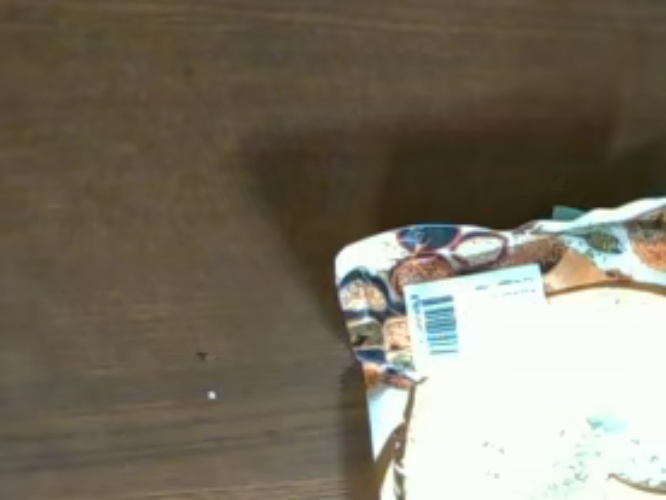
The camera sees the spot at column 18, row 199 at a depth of 29 cm.
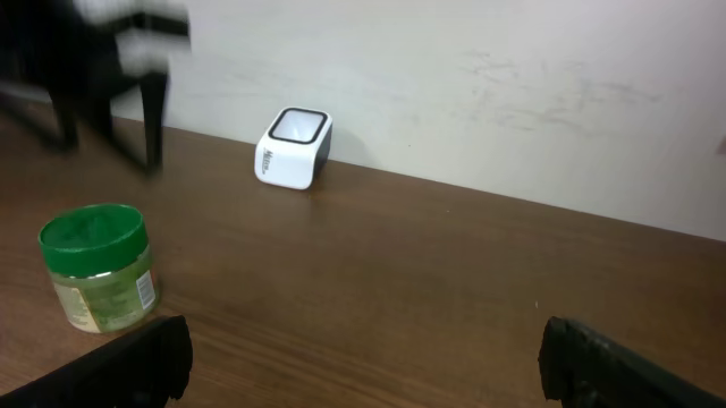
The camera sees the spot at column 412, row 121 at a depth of 60 cm.
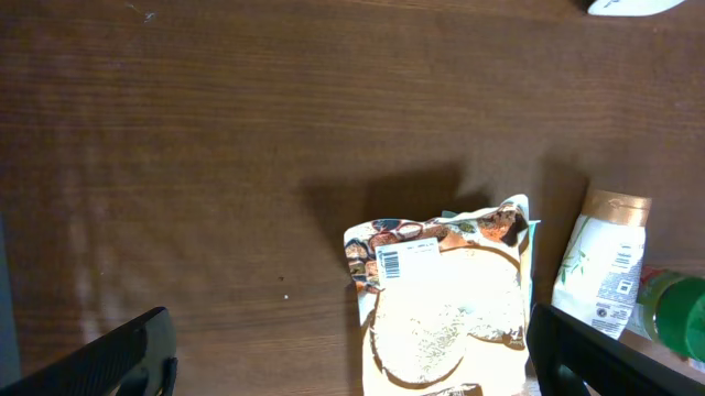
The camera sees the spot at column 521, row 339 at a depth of 30 cm.
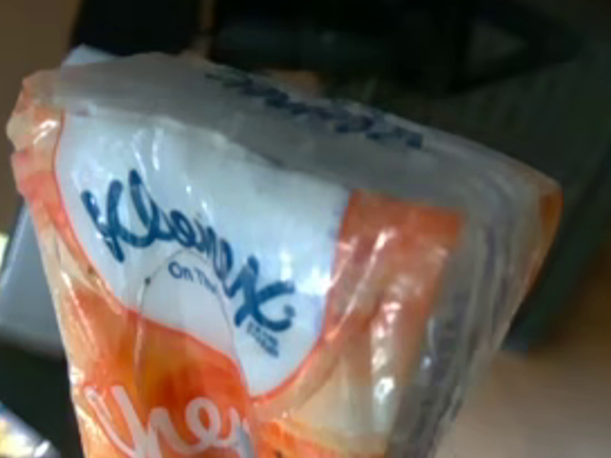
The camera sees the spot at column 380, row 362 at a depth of 7 cm.
